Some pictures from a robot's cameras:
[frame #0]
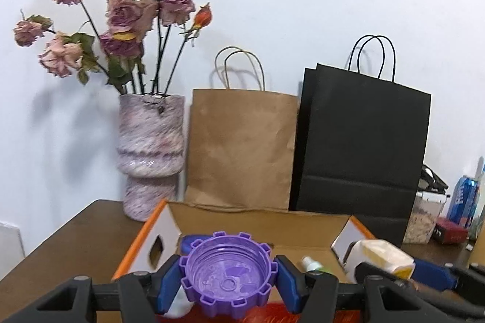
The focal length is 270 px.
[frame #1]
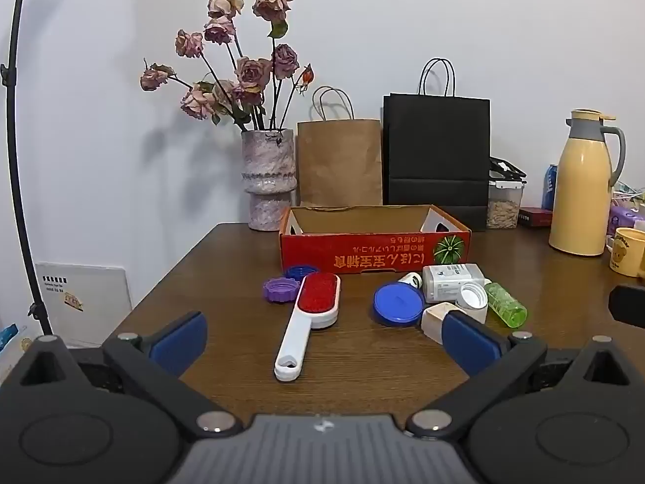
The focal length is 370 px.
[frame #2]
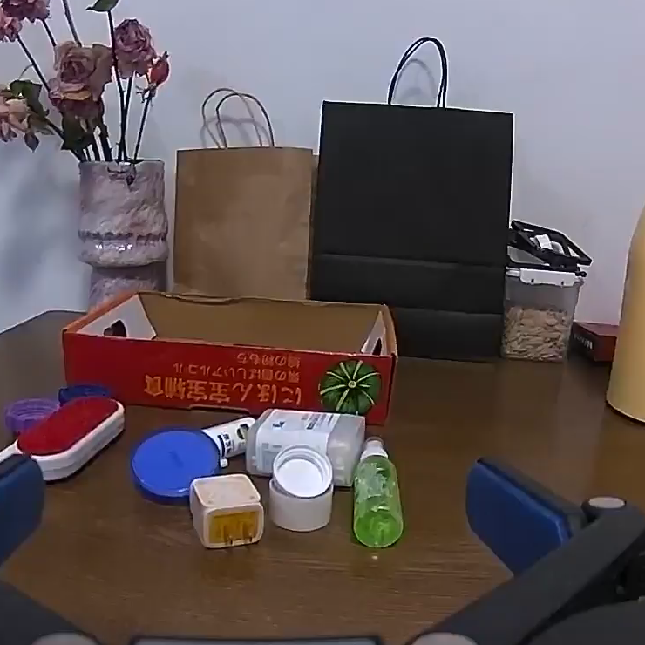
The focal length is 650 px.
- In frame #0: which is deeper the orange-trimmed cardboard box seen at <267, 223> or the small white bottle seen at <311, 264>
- The orange-trimmed cardboard box.
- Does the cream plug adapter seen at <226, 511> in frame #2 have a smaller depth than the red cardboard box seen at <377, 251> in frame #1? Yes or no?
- Yes.
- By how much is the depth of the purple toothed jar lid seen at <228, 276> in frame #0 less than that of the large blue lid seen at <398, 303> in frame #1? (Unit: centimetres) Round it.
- 30 cm.
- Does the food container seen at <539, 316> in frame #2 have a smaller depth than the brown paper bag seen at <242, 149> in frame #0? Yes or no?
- No.
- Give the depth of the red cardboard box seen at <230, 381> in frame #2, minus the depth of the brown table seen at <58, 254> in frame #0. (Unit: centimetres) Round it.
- 25 cm.
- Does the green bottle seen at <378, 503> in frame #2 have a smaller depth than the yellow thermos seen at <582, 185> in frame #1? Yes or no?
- Yes.
